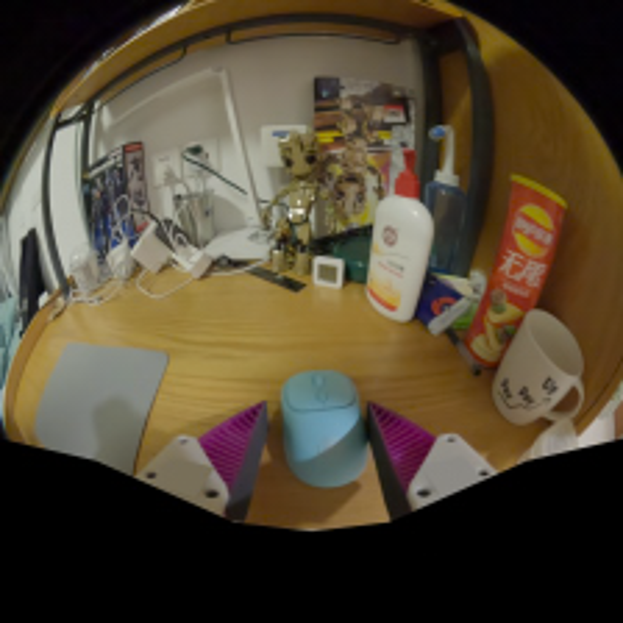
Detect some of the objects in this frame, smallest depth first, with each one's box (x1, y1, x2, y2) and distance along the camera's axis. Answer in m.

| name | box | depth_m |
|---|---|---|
| white lotion bottle | [367, 150, 434, 323] | 0.233 |
| blue pump bottle | [426, 125, 467, 275] | 0.301 |
| gold figurine | [261, 131, 320, 270] | 0.327 |
| small white digital clock | [312, 256, 345, 289] | 0.349 |
| white power adapter | [172, 245, 211, 278] | 0.364 |
| black ruler | [248, 267, 306, 292] | 0.364 |
| white power adapter | [106, 239, 136, 281] | 0.380 |
| white power adapter | [131, 222, 172, 273] | 0.381 |

